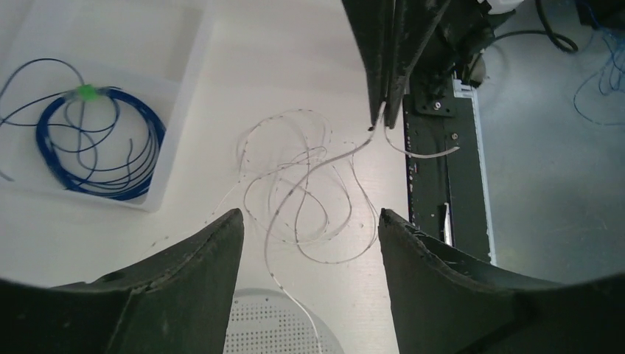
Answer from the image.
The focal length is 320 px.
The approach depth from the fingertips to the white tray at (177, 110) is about 24 cm.
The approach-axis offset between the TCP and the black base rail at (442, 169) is 23 cm.
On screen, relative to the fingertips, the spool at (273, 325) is lower.
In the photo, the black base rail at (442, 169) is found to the right of the gripper.
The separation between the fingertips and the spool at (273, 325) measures 21 cm.
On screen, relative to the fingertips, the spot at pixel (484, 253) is lower.
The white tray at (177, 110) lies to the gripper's left.
